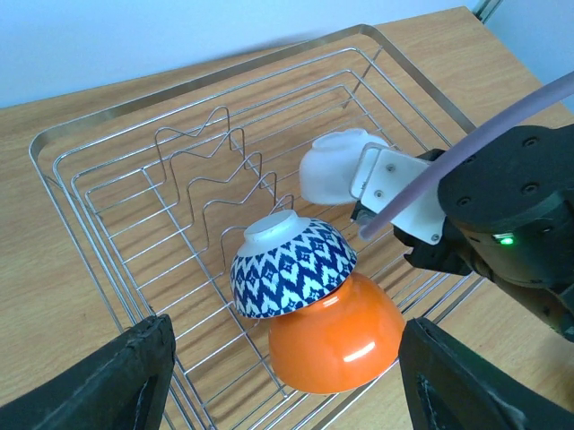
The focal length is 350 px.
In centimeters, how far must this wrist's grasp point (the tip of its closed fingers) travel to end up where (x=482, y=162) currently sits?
13.8

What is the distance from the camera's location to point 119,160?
1.348 ft

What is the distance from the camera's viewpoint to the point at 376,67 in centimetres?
45.8

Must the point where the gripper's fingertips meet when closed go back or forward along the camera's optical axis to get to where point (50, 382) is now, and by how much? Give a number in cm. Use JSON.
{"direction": "back", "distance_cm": 3.7}

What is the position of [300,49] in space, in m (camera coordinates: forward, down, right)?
(0.408, -0.190, 0.018)

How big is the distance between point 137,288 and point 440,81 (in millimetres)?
561

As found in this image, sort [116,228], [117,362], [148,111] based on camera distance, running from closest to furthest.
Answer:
1. [117,362]
2. [116,228]
3. [148,111]

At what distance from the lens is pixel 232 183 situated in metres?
0.427

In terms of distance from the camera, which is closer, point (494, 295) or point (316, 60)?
point (494, 295)

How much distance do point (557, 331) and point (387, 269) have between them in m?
0.230

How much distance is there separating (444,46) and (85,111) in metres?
0.603

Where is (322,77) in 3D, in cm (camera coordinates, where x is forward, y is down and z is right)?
(53.7, -20.7, 5.9)

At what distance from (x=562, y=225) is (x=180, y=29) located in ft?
1.466

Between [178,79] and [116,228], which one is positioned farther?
[178,79]

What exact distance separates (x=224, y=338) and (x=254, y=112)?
29.5 cm

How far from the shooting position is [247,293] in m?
0.278

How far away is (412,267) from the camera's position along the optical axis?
0.425 meters

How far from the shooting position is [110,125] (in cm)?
42.8

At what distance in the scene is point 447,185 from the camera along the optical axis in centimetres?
18.1

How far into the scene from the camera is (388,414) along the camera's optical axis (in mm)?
347

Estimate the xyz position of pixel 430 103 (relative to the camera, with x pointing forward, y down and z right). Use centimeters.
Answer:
(56.1, -17.5, 23.4)

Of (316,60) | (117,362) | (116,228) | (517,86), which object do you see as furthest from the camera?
(517,86)

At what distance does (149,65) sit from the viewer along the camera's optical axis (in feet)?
1.508

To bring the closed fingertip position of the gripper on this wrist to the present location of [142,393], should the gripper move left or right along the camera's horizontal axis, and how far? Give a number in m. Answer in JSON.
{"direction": "left", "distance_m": 0.034}

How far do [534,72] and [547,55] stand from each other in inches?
1.44

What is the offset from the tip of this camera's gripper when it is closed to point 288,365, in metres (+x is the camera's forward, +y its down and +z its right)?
(0.172, 0.083, 0.002)

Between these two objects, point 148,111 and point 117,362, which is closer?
point 117,362
